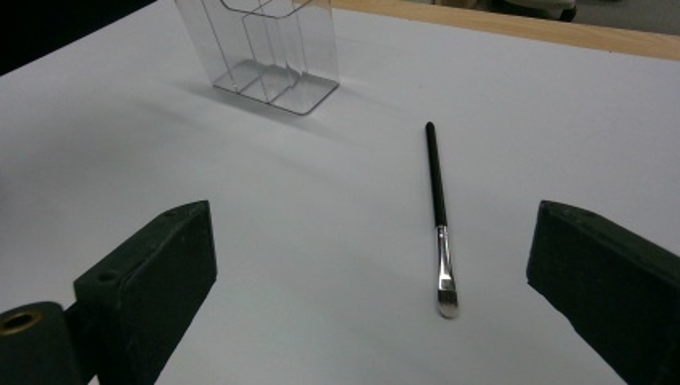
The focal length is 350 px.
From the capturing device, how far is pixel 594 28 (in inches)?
15.33

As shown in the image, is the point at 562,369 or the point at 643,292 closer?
the point at 643,292

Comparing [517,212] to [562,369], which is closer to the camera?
[562,369]

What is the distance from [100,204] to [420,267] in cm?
23.9

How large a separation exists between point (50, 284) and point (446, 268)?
0.805ft

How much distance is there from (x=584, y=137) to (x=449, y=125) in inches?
3.76

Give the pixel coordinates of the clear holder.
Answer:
(265, 48)

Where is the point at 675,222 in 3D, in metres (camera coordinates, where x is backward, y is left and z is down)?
(-0.201, -0.195, 0.017)

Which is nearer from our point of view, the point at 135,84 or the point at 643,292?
the point at 643,292

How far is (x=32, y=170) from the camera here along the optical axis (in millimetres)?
298

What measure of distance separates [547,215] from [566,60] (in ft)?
1.027

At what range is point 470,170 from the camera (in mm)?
244

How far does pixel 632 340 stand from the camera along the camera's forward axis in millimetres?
67

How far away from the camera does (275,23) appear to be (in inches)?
9.68

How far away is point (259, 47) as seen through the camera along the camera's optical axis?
27.3 cm

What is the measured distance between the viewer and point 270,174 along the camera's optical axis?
0.264 meters

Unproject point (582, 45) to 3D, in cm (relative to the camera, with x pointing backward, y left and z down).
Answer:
(-36.7, -25.9, -15.6)

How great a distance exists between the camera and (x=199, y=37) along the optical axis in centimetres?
31.2
